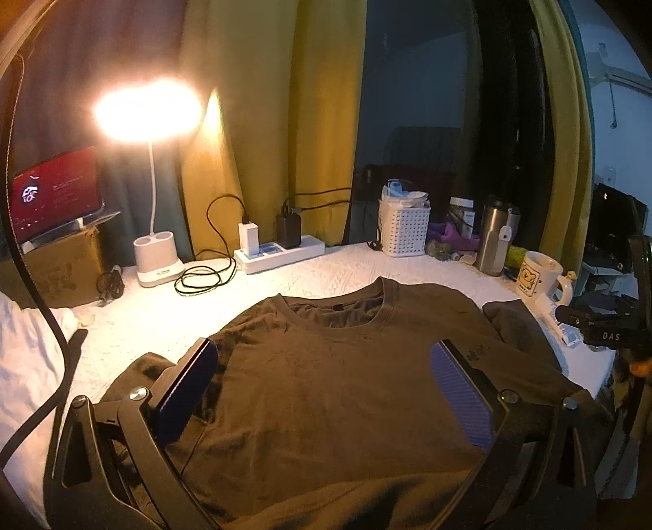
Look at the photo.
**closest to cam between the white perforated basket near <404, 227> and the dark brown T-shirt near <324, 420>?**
the dark brown T-shirt

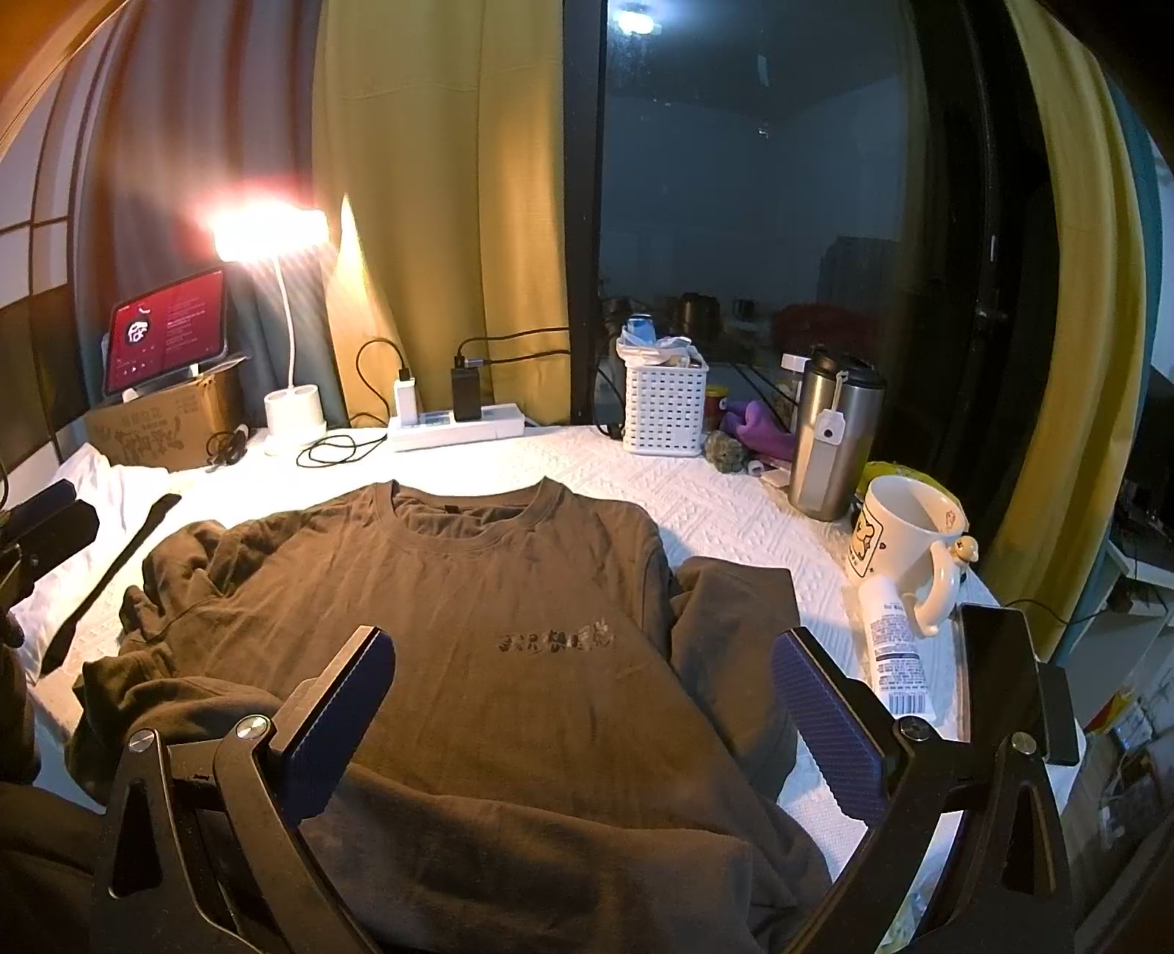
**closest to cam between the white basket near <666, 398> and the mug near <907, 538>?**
the mug

